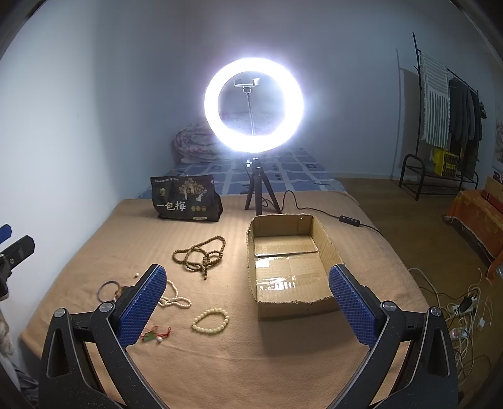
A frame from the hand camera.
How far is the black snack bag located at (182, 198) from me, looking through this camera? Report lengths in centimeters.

59.8cm

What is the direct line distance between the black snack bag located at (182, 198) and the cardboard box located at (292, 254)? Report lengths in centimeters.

38.1cm

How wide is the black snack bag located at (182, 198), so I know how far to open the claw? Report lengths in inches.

5.6in

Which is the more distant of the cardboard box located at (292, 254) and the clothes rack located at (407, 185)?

the clothes rack

